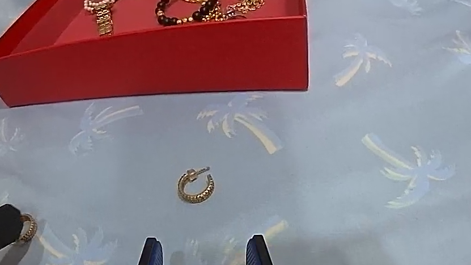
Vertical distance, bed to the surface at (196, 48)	33 millimeters
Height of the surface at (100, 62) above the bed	30 millimeters
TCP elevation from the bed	16 millimeters
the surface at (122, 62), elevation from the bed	28 millimeters
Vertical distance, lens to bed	137 millimeters
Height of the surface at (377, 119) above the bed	0 millimeters
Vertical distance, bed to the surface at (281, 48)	30 millimeters
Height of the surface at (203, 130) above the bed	0 millimeters
